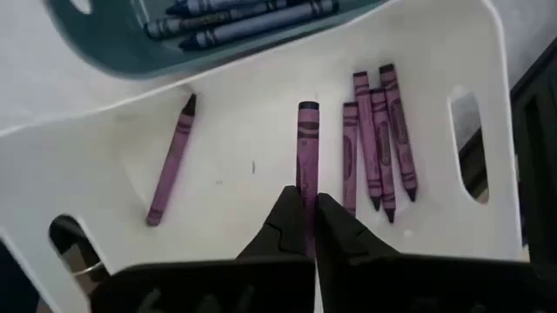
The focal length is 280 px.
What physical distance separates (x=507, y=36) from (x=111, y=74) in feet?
0.701

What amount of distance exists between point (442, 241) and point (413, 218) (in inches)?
0.85

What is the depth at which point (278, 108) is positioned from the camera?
17.3cm

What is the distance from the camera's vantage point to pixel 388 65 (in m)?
0.165

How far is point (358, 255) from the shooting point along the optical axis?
0.199ft

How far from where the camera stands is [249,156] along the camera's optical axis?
181 mm

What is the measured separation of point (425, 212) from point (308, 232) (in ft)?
0.426

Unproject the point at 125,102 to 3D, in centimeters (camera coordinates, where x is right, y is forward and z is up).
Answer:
(-9.0, 16.3, 3.2)

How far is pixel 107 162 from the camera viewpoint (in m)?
0.172

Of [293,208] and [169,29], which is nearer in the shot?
[293,208]

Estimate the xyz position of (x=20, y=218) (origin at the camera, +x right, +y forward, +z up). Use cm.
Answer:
(-10.3, 11.1, -2.4)

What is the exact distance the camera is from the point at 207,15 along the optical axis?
0.497ft

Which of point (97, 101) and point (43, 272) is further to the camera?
point (97, 101)

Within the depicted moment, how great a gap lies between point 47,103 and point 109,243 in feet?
0.303

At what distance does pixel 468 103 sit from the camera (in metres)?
0.174

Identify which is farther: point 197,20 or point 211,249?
point 211,249

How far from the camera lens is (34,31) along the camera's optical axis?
15.6cm

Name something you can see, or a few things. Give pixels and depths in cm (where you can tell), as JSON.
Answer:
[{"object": "white tray", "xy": [244, 138], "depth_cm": 17.8}, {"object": "dark-blue tray", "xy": [114, 52]}, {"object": "purple crayon", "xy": [306, 149], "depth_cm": 10.0}]
